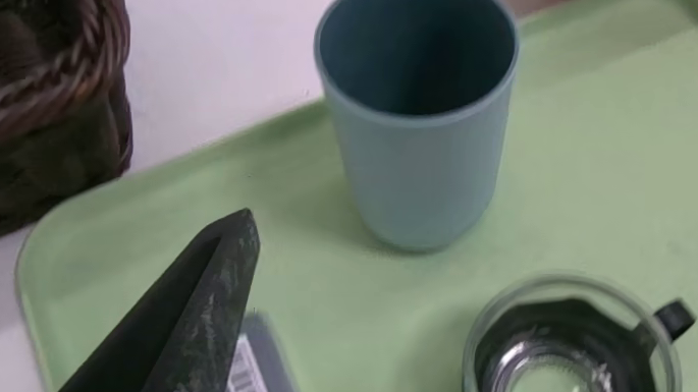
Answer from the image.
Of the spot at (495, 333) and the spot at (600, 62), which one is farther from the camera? The spot at (600, 62)
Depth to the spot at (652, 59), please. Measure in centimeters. 35.2 cm
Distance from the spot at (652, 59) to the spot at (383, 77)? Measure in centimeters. 16.9 cm
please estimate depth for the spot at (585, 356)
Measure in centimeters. 25.2 cm
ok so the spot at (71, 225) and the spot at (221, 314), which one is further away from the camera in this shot The spot at (71, 225)
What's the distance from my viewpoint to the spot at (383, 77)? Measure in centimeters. 28.5 cm
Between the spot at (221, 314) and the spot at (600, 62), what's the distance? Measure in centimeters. 30.8 cm
